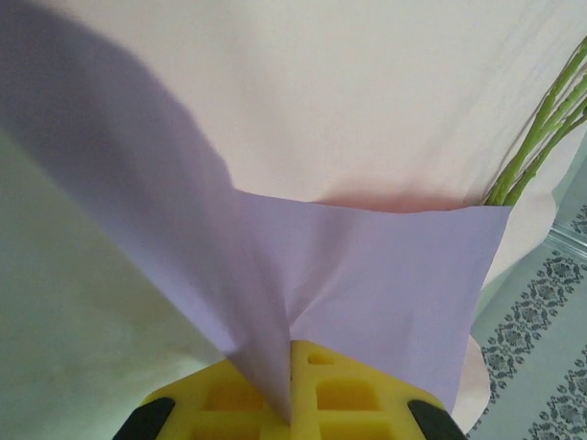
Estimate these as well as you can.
The 3D distance between the surface at (x=525, y=40) and the surface at (x=289, y=352) comes to 15.7 cm.
The depth of the surface at (x=516, y=151) is 24.1 cm.
Measured point to point, the surface at (x=329, y=312) and the surface at (x=516, y=151) are 18.4 cm apart.
The surface at (x=142, y=232) lies at roughly 6.7 cm from the camera.
